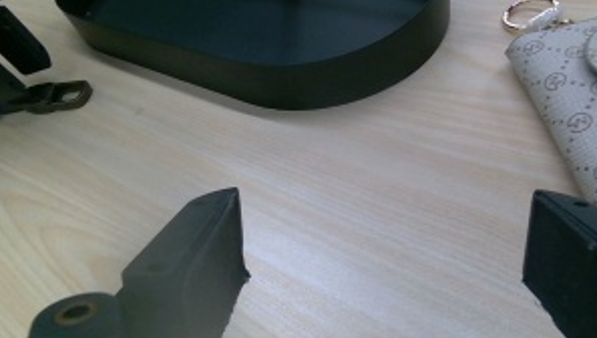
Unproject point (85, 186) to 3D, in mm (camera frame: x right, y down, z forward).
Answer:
(-108, 9, 235)

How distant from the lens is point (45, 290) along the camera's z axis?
197 millimetres

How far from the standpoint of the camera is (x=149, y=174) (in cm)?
22.8

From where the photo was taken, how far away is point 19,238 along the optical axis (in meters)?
0.223

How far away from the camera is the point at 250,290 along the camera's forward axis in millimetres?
170

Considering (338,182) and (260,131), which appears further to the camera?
(260,131)

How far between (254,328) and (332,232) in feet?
0.157

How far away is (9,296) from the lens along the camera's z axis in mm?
200

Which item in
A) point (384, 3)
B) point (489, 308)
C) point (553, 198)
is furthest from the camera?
point (384, 3)

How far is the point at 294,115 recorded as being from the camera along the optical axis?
22.8cm

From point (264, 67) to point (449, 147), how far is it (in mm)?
95

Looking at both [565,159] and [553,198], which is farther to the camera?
[565,159]

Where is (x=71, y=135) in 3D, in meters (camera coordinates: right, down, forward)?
(-0.130, -0.019, 0.266)

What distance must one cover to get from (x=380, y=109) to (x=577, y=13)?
4.84 inches

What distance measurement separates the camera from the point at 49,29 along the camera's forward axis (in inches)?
14.43

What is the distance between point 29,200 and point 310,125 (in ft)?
0.495

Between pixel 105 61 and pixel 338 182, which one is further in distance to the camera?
pixel 105 61

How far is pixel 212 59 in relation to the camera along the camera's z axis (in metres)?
0.233

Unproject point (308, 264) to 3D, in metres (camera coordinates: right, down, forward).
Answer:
(0.004, 0.038, 0.170)

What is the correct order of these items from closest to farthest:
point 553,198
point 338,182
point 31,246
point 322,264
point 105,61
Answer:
point 553,198, point 322,264, point 338,182, point 31,246, point 105,61

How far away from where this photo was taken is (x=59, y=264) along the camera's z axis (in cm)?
20.5

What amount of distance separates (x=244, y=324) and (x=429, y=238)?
77mm

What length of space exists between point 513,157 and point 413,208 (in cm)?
4.9
